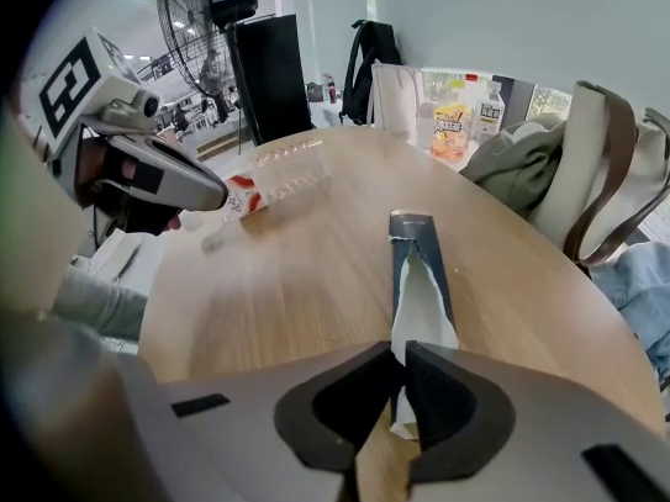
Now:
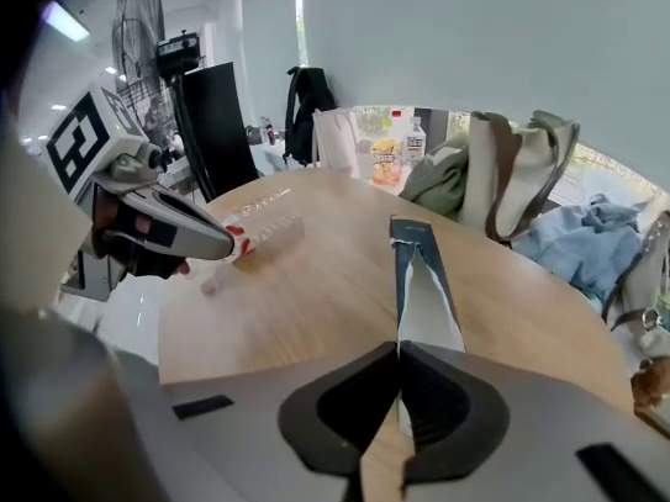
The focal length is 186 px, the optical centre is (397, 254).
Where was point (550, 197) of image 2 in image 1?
[640, 226]
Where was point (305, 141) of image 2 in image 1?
[363, 99]
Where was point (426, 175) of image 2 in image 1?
[500, 154]
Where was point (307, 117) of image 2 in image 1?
[368, 73]
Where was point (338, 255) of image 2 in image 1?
[359, 236]
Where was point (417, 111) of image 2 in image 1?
[496, 78]
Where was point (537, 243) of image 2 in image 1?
[625, 285]
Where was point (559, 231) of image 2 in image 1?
[653, 277]
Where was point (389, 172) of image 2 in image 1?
[452, 143]
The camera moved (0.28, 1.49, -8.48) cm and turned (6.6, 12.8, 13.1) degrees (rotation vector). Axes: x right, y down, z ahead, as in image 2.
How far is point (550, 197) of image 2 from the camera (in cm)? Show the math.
Same point in image 1: (640, 226)
Lens distortion: too large to triangulate
Depth ≈ 37.9 cm
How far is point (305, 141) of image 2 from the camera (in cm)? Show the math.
Same point in image 1: (363, 99)
Lens distortion: too large to triangulate
Depth ≈ 73.9 cm
